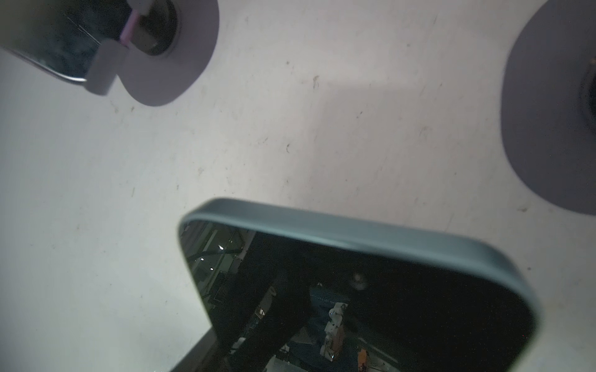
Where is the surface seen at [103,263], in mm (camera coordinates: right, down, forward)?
(-158, 46, 150)

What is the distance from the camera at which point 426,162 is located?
3.70 inches

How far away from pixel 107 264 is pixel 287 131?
16.2cm

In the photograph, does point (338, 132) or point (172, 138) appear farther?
point (172, 138)

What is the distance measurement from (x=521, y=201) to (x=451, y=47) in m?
0.068

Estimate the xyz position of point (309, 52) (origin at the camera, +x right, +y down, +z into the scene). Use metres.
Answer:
(-0.005, -0.070, 0.106)

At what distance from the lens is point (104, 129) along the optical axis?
0.476 feet

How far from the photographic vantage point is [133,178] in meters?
0.140

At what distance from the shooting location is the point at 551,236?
83 mm

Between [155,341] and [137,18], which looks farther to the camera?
[155,341]

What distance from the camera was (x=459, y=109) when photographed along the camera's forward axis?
9.0 cm

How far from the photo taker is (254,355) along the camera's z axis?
2.92 inches

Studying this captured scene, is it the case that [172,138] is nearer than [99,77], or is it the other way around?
[99,77]

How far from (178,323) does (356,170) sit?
0.146 meters

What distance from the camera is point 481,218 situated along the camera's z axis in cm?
8.9

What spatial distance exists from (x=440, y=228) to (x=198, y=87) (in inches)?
5.93

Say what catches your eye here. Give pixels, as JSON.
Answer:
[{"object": "phone", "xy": [371, 306]}]

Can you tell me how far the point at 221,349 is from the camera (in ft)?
0.225
